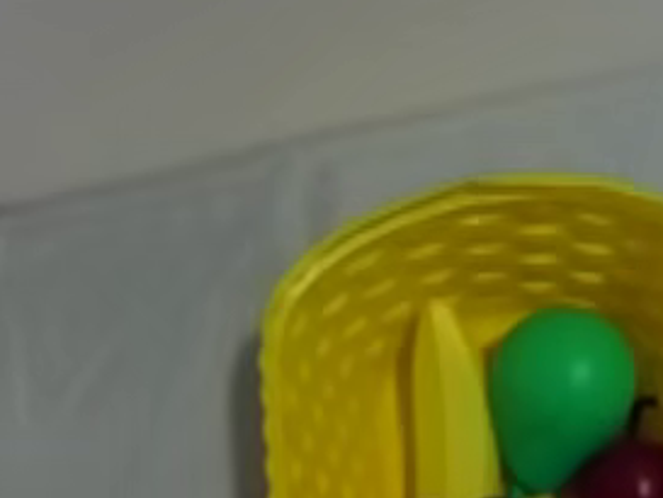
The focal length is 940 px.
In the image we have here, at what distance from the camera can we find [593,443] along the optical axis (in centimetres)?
40.4

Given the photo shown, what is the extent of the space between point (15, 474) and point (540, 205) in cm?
34.2

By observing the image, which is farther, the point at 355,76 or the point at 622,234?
the point at 355,76

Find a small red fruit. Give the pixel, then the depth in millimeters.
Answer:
(630, 489), 380 millimeters

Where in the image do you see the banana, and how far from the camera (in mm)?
(443, 409), 426 mm

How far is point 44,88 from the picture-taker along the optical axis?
1.732 ft

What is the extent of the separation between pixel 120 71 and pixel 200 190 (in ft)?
0.308

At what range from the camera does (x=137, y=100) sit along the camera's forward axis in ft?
1.788

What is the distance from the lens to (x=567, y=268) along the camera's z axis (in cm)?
42.6

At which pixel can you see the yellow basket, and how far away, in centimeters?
[321, 411], 39.7 centimeters

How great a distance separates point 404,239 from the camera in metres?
0.416

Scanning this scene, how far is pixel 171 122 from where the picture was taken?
0.562 metres

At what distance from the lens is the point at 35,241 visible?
1.969 ft

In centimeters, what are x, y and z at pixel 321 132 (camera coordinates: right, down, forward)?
(-0.6, -7.1, 57.3)

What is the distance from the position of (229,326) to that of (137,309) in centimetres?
6.3

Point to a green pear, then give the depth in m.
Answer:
[562, 392], 0.403 m

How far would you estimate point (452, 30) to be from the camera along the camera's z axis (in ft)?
1.679

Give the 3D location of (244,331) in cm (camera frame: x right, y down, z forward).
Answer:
(-4.9, 4.6, 52.6)

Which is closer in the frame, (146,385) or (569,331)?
(569,331)

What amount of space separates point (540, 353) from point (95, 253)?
11.72 inches
